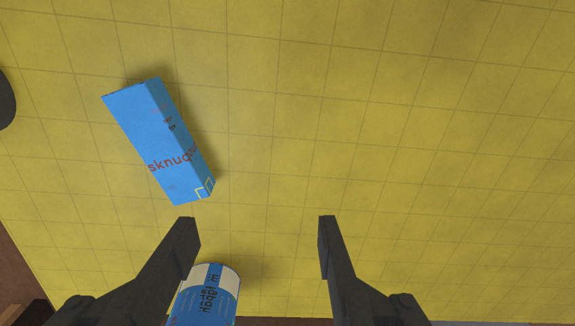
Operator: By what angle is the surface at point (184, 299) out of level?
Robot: Approximately 90 deg.
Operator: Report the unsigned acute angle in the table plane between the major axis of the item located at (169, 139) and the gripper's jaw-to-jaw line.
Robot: Approximately 74 deg.
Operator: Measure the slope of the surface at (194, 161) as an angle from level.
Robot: Approximately 89 deg.
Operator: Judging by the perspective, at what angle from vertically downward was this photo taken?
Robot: Approximately 29 deg.
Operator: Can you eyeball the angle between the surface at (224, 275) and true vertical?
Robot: Approximately 0 deg.
